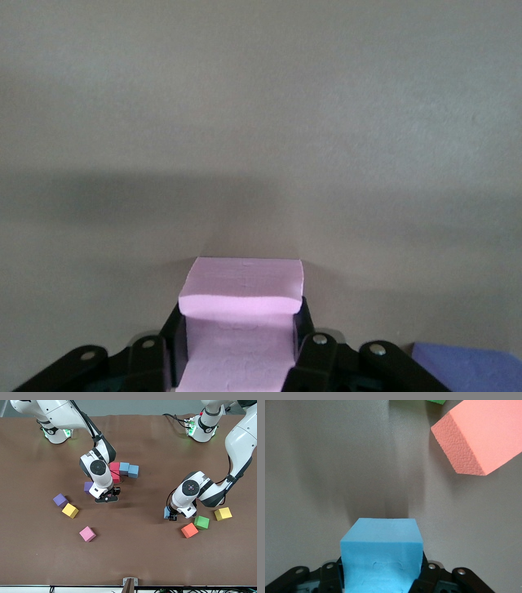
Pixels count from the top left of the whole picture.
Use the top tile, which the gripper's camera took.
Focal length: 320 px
depth reading for the pale pink cube at (240,313):
0.135 metres.
pixel (160,228) observed depth:
0.191 metres.
depth to pixel (70,259):
0.195 metres.
measured depth of pixel (154,169):
0.187 metres.
pixel (289,328) or pixel (310,298) in front:
Pixel (289,328).
Euclidean distance pixel (310,298) to the pale pink cube at (240,313):
0.070 metres.
